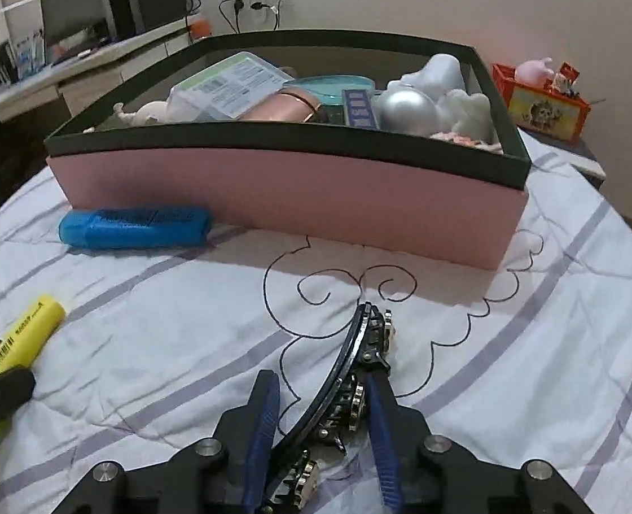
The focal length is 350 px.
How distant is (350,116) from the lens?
163mm

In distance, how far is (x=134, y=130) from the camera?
0.153 meters

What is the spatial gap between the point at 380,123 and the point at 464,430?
0.513ft

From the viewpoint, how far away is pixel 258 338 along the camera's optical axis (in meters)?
0.131

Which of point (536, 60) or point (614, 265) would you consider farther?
point (536, 60)

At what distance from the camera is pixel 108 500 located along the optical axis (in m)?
0.049

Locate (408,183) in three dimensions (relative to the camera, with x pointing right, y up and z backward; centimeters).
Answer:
(3.7, 3.0, -13.4)

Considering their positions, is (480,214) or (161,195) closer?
(480,214)

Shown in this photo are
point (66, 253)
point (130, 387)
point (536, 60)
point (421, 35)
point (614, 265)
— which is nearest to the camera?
point (130, 387)

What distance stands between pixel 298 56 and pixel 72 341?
1.034ft

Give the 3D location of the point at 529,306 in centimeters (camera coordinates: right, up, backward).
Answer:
(9.4, -2.0, -13.2)

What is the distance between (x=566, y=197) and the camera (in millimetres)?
186

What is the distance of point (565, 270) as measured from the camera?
0.145 meters

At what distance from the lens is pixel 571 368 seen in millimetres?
109

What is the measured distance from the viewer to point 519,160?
11.4 cm

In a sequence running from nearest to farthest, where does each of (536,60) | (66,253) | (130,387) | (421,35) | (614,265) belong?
(130,387), (614,265), (66,253), (536,60), (421,35)

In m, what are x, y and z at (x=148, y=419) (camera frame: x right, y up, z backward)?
(-0.063, -0.058, -0.108)

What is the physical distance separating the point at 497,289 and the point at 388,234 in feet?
0.183

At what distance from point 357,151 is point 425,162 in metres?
0.027

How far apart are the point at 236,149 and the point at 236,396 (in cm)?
10.2

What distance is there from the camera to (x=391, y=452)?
7.1 cm

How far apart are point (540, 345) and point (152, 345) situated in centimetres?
16.2

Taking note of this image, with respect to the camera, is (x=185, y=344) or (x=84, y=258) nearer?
(x=185, y=344)
